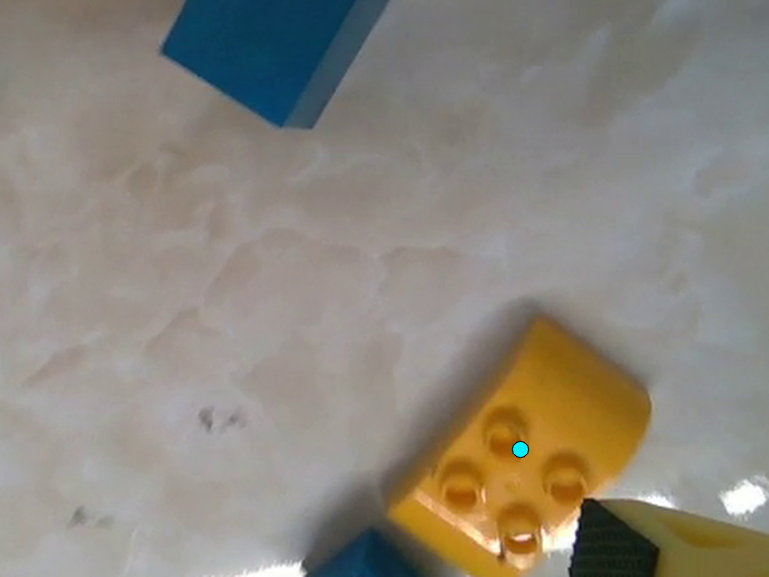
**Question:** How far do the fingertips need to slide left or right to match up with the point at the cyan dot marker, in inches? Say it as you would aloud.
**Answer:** two inches right

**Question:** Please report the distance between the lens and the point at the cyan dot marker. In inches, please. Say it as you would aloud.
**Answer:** seven inches

